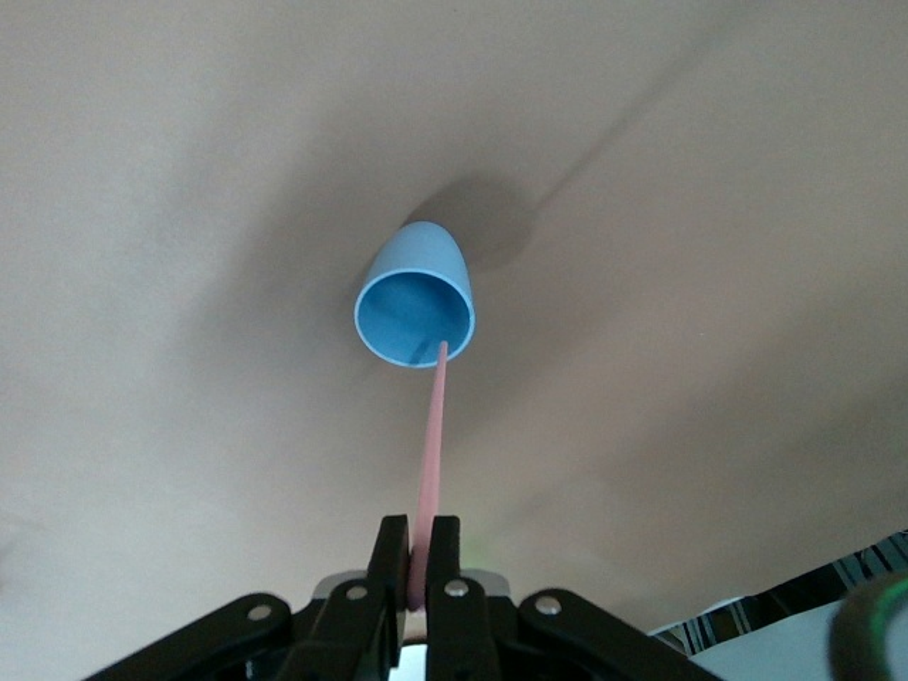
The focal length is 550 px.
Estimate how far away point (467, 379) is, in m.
0.515
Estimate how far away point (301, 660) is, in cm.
8.9
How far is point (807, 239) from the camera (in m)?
0.435
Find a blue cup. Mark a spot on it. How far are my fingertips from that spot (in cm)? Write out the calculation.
Where the fingertips would meet: pixel (421, 542), depth ≈ 16.4 cm
Blue cup: pixel (414, 304), depth ≈ 43.2 cm
Forward = object depth - fingertip depth = 43.2 - 16.4 = 26.8 cm
Right of the fingertips ≈ -2.2 cm
Down from the fingertips ≈ -9.0 cm
Distance = √(forward² + right² + down²) = √(26.8² + (-2.2)² + (-9.0)²) = 28.4 cm
